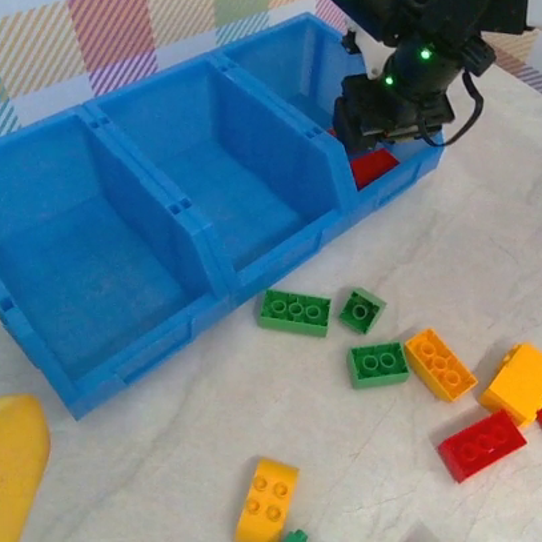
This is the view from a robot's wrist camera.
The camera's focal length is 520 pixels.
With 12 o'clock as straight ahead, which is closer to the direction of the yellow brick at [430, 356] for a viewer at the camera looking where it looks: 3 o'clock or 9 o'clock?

3 o'clock

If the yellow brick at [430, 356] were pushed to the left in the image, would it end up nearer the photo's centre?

yes

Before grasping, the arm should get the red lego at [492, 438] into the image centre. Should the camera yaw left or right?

right

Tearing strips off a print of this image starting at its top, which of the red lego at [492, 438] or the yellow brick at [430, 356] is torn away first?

the yellow brick

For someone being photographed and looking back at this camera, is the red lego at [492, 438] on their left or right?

left

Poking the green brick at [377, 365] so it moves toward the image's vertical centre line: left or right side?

right

